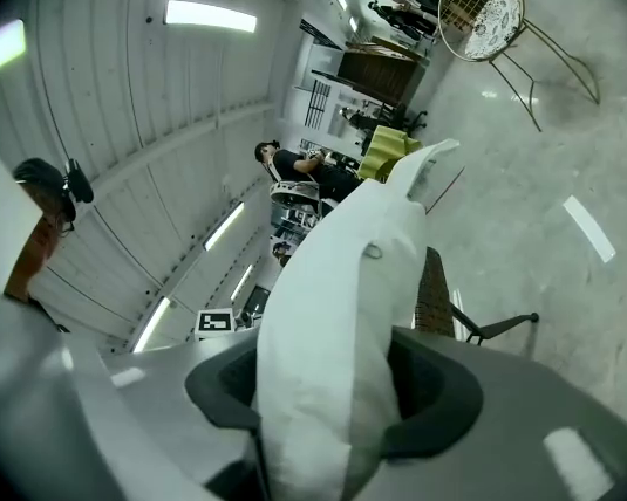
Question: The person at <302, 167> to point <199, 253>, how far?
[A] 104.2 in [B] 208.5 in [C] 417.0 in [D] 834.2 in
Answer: A

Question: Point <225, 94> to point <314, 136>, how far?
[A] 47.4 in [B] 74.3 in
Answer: B

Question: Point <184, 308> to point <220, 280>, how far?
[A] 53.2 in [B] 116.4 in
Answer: A

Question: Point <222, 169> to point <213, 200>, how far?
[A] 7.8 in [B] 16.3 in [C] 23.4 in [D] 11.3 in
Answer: C

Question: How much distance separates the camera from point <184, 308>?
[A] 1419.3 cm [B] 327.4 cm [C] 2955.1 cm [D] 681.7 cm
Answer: B

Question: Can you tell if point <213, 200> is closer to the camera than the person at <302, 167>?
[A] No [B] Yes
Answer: A

